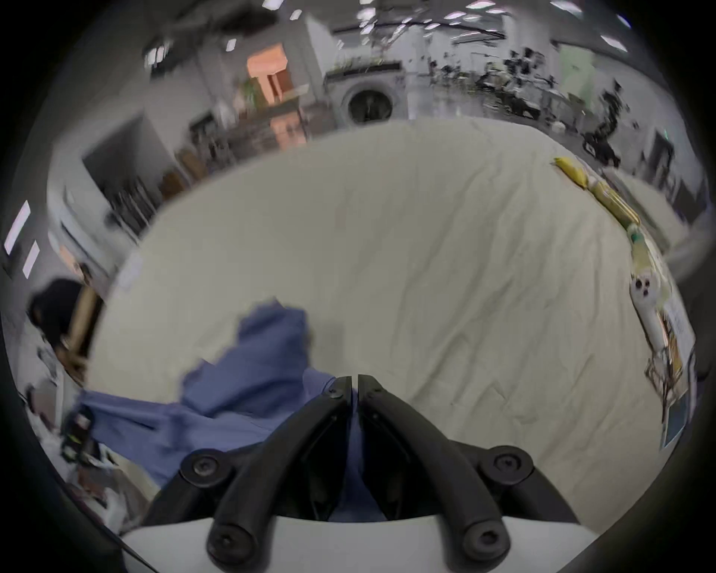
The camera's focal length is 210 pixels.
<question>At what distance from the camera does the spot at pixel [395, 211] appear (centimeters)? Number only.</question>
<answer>32.2</answer>
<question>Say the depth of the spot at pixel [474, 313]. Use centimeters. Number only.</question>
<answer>20.9</answer>
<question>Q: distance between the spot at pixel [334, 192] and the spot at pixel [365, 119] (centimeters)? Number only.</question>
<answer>158.8</answer>
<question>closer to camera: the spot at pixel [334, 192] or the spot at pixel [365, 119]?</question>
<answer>spot at pixel [334, 192]</answer>
